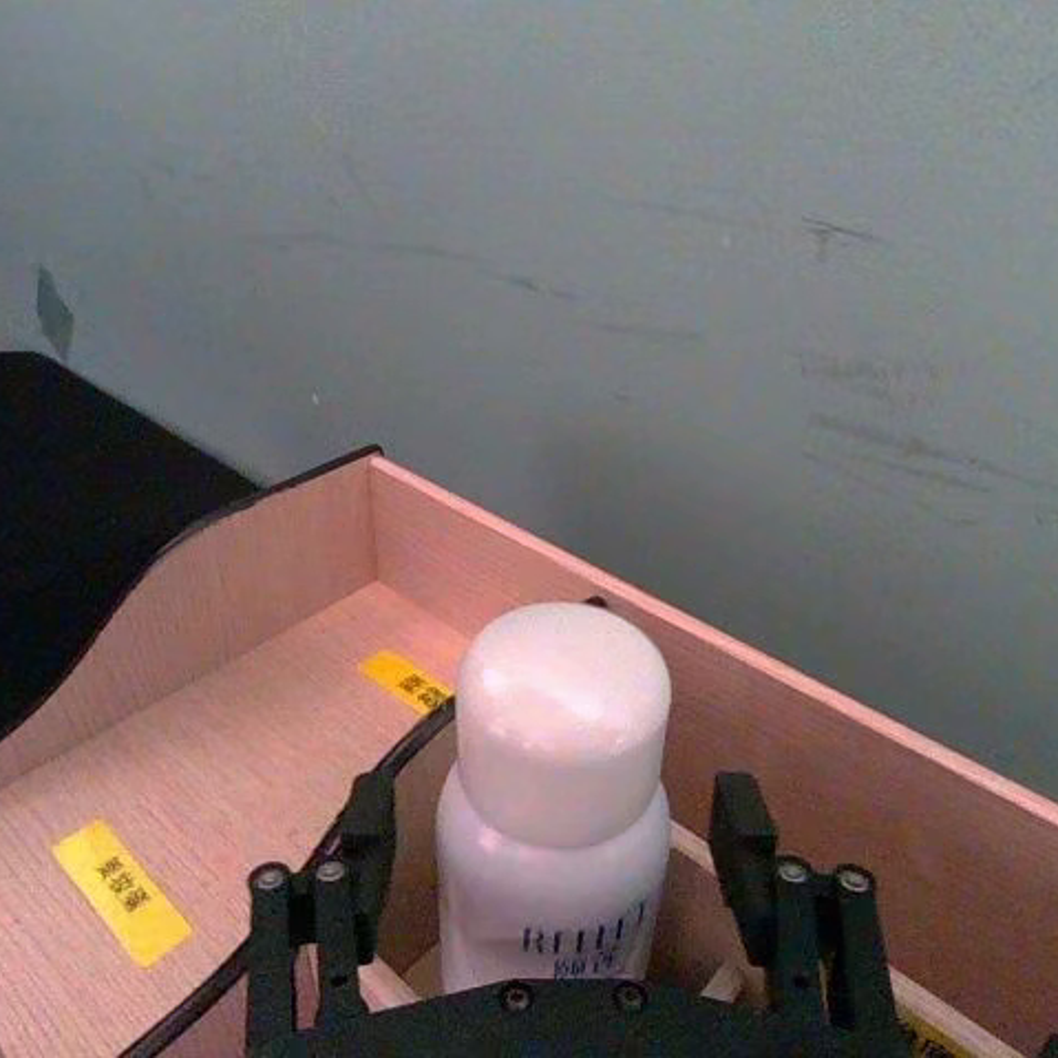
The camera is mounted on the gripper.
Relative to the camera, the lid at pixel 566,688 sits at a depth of 0.135 meters.
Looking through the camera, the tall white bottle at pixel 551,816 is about 0.138 meters away.
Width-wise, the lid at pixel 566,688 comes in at 0.033 meters.
